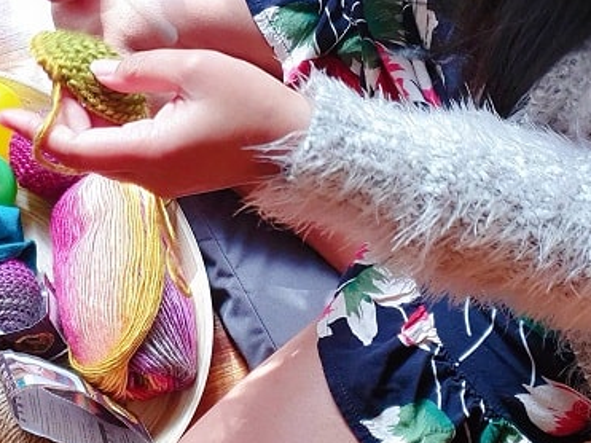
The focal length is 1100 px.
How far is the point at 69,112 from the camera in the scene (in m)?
0.68

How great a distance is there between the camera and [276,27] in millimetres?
880

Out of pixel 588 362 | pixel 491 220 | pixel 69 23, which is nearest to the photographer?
pixel 491 220

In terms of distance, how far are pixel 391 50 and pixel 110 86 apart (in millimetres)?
249

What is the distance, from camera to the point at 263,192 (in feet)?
2.01

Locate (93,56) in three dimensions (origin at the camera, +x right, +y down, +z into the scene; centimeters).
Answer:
(-13, -11, 71)

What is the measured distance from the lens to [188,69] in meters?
0.61

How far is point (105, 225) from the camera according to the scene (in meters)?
0.94

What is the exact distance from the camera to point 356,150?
59 centimetres

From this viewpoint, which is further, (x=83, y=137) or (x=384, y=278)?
(x=384, y=278)

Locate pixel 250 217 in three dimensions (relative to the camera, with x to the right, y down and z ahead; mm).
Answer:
(-43, -4, 1050)

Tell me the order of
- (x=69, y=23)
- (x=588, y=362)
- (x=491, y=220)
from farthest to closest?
1. (x=69, y=23)
2. (x=588, y=362)
3. (x=491, y=220)

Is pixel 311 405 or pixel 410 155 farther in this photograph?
pixel 311 405

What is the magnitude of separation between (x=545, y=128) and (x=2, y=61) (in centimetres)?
65

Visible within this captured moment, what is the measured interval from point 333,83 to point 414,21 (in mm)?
223

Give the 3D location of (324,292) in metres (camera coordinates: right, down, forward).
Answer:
(0.03, 0.07, 1.01)

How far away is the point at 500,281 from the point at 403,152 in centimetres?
9

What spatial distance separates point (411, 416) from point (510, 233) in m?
0.20

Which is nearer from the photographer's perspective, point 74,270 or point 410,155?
point 410,155

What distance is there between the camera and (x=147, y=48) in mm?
935

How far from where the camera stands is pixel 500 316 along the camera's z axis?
0.75m

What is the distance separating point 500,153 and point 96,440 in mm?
442

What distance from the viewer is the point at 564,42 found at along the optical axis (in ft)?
2.05
